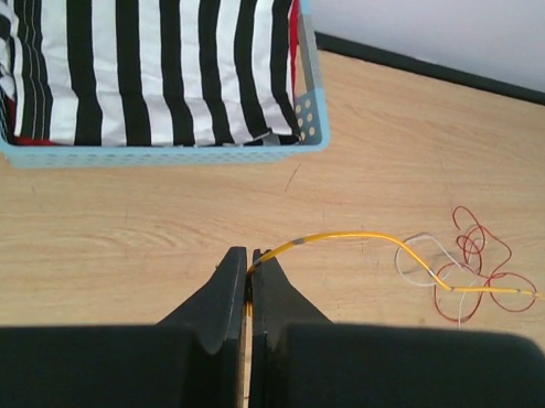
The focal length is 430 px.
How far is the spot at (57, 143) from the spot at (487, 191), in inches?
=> approximately 24.2 in
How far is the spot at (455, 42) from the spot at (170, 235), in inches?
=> approximately 20.0 in
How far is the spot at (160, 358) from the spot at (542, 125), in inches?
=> approximately 36.0 in
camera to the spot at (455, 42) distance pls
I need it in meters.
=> approximately 0.645 m
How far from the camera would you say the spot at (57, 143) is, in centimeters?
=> approximately 30.5 cm
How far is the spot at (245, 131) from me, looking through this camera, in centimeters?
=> approximately 39.5 cm
